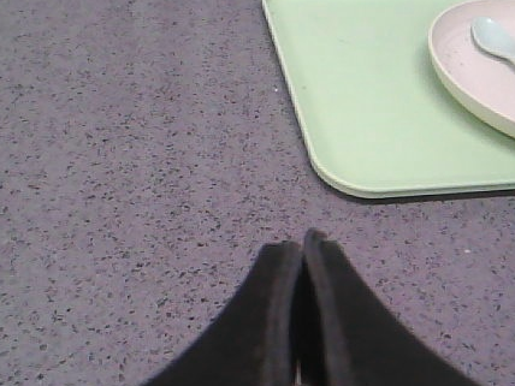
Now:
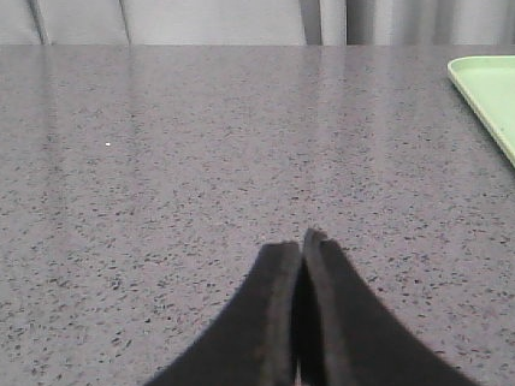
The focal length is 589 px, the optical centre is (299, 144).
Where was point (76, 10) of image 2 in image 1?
out of view
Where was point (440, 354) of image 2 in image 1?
hidden
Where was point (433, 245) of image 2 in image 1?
[222, 253]
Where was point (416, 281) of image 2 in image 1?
[203, 300]
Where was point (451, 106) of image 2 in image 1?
[261, 49]
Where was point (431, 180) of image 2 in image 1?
[230, 163]
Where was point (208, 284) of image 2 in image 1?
out of view
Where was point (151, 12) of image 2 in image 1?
out of view
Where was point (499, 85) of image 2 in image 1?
[311, 18]
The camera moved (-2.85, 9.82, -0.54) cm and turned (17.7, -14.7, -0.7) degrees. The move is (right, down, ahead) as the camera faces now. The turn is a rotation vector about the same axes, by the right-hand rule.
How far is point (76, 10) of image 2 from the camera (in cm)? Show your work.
Same point in image 1: out of view, so can't triangulate
Depth by eye ≈ 63.2 cm
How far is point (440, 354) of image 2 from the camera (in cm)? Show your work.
Same point in image 1: hidden, so can't triangulate
Depth by eye ≈ 21.4 cm
